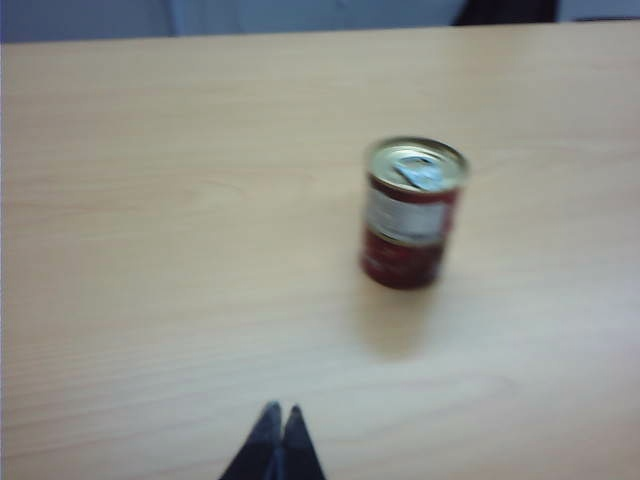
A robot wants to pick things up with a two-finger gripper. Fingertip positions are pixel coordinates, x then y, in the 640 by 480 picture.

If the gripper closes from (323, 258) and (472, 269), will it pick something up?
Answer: No

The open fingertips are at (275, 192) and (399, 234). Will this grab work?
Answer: No

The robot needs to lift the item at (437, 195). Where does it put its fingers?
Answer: [[344, 196], [473, 217]]

